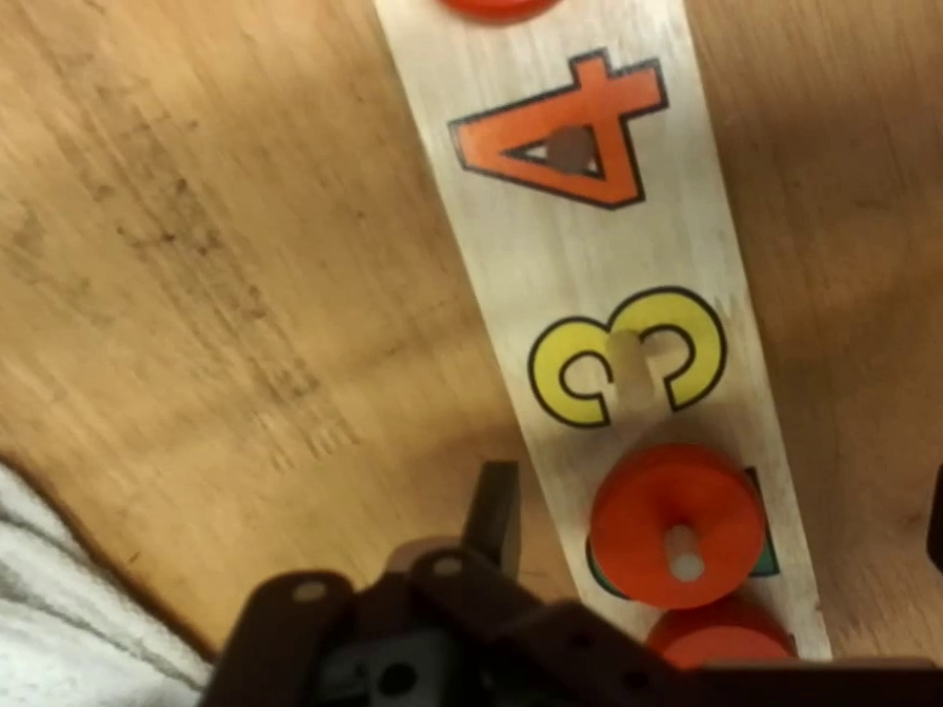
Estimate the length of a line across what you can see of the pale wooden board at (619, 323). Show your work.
True size ≈ 5.7 cm
Endpoints: (494, 352), (749, 294)
Size in pixels = √((749 − 494)² + (352 − 294)²) = 262 px
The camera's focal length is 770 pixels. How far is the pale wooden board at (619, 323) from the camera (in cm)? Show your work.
Depth = focal length × true size ÷ size in pixels = 770 × 5.7 ÷ 262 = 16.8 cm
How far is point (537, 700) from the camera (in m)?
0.09
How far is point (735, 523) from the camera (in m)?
0.16
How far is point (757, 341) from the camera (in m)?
0.17
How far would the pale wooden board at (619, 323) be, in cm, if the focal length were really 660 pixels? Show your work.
Depth = focal length × true size ÷ size in pixels = 660 × 5.7 ÷ 262 = 14.4 cm
